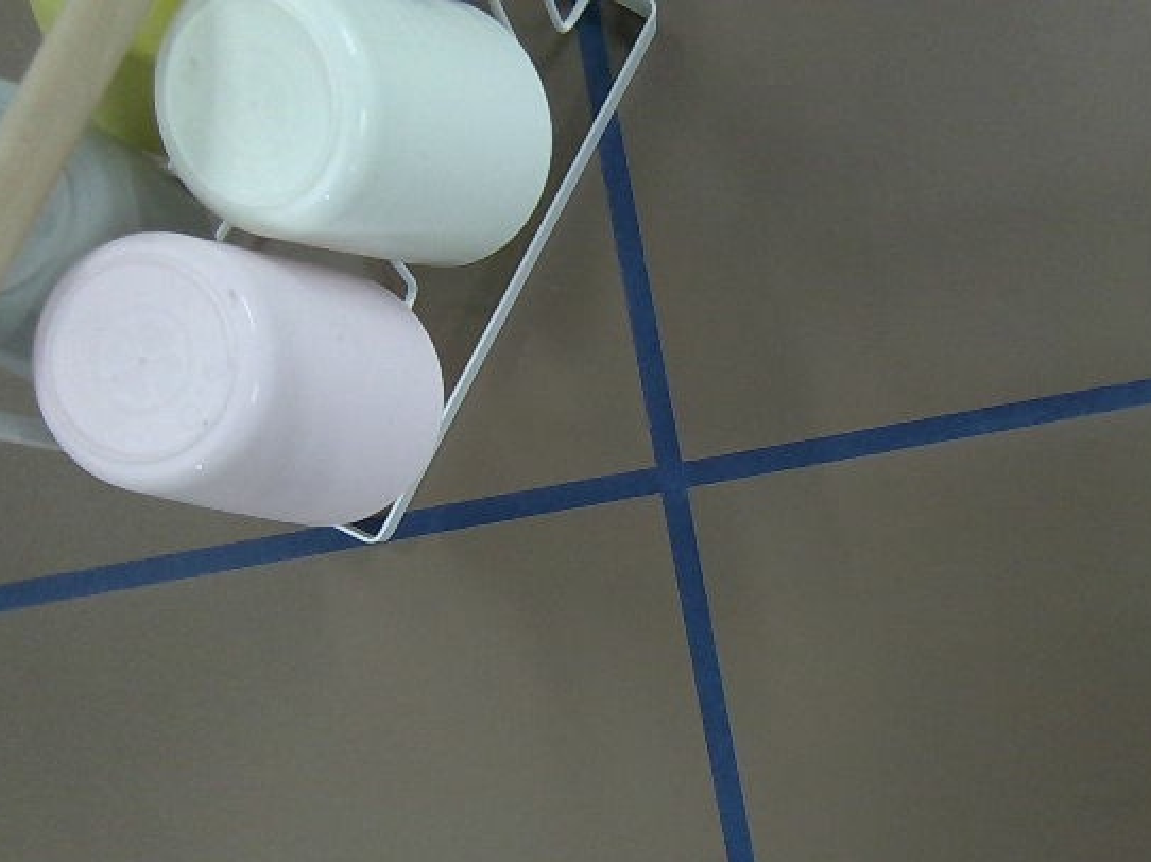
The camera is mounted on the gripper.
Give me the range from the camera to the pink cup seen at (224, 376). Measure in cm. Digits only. 21
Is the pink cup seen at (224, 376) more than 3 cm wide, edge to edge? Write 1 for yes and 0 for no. 1
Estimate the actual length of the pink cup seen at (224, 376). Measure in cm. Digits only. 10
